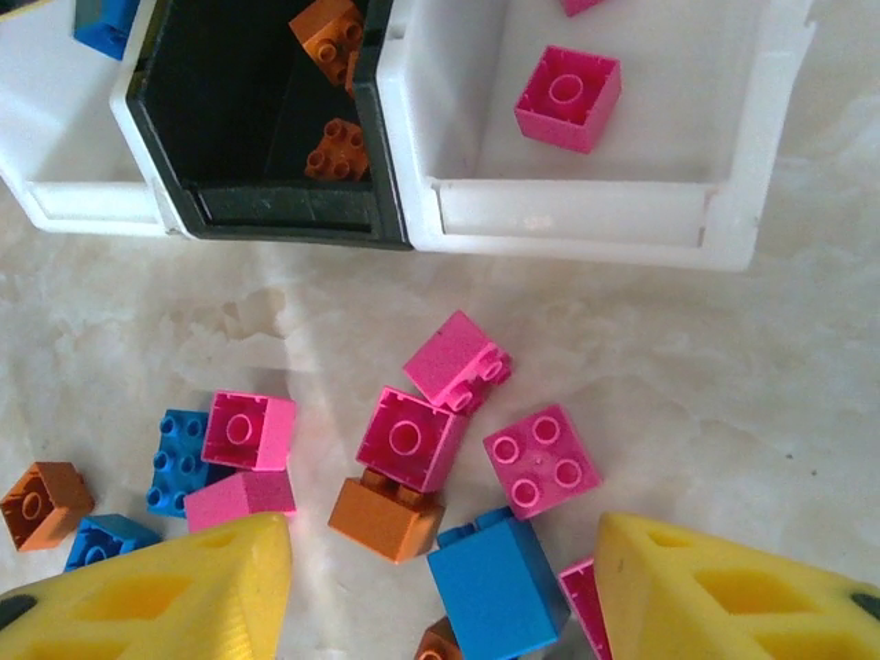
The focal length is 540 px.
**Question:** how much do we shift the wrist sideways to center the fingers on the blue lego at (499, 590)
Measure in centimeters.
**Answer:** 1.9 centimeters to the right

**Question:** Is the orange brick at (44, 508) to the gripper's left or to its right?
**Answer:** left

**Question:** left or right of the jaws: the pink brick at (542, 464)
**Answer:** right

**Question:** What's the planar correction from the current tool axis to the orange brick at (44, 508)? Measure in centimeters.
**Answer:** 20.1 centimeters to the left, 12.5 centimeters down

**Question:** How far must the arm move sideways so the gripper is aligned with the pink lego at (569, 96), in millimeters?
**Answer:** 53 millimeters to the right

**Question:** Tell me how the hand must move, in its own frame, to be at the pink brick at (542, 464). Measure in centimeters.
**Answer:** 3.6 centimeters to the right, 5.1 centimeters down, 8.3 centimeters forward

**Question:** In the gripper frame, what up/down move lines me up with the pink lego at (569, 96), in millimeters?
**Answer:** 65 millimeters up

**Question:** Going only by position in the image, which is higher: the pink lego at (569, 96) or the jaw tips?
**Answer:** the pink lego at (569, 96)

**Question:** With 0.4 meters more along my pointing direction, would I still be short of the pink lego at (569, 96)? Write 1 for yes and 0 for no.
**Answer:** 0

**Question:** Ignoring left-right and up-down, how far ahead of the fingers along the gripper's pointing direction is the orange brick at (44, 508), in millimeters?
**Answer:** roughly 139 millimeters

